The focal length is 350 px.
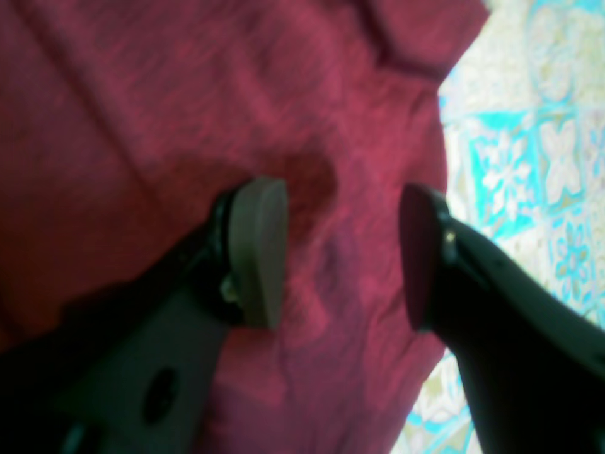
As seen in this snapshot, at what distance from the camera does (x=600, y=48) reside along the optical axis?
0.330 m

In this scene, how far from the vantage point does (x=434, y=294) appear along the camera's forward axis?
0.082 metres

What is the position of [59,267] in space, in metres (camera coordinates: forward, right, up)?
(0.107, -0.070, -0.012)

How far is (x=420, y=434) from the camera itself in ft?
0.596

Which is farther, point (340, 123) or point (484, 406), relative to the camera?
point (340, 123)

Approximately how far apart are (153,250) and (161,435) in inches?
2.46

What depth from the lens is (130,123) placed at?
0.116 metres

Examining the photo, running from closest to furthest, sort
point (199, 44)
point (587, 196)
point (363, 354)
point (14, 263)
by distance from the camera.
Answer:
point (14, 263)
point (199, 44)
point (363, 354)
point (587, 196)

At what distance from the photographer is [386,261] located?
0.166m

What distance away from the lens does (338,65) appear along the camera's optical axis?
148 millimetres

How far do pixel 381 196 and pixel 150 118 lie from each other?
3.90 inches

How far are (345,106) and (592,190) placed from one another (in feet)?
0.990

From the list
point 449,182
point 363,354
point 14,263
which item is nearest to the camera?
point 14,263

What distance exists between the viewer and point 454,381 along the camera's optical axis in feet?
0.644

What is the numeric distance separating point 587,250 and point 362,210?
278 millimetres

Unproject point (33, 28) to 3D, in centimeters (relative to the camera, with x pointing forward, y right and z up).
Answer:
(10.6, -7.7, 5.7)

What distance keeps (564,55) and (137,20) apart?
1.131 feet

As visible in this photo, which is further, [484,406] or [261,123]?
[261,123]

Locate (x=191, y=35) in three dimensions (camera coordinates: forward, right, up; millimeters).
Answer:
(126, -38, 67)

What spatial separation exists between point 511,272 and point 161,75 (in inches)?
4.79

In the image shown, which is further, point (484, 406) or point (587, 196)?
point (587, 196)

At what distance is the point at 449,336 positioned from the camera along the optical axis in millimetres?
81

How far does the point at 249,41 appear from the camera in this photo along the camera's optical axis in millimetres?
132
